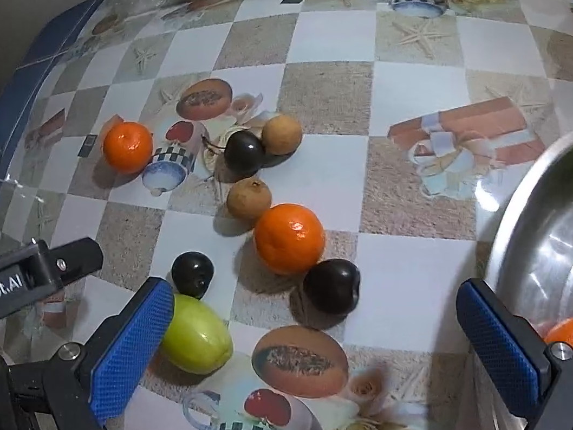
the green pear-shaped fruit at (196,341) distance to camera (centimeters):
14.4
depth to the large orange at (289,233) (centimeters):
15.9
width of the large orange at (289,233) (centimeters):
3.6
